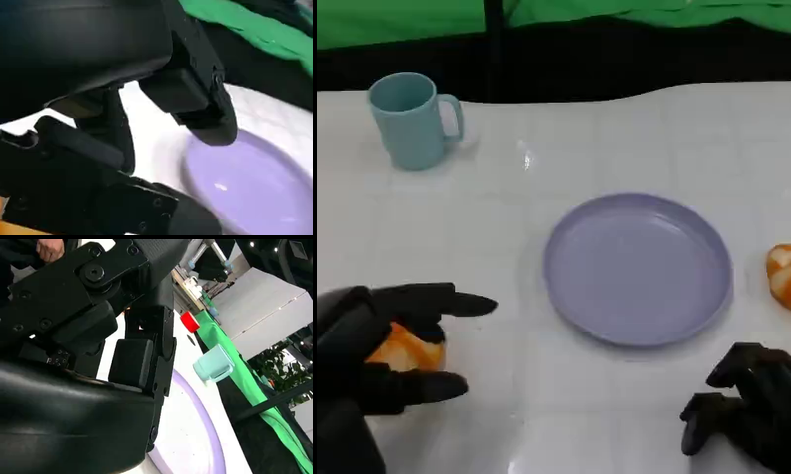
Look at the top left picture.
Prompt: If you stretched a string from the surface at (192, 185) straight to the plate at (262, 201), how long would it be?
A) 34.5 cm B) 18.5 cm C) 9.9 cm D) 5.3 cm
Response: C

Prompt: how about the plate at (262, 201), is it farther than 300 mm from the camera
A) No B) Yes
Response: B

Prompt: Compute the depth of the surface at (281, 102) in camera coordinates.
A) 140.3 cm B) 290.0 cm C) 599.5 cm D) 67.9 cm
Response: D

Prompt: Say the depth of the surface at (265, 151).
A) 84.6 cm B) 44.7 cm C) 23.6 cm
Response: B

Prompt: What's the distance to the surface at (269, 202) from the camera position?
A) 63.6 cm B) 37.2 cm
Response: B

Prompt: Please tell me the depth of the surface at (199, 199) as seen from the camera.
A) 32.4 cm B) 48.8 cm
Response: A

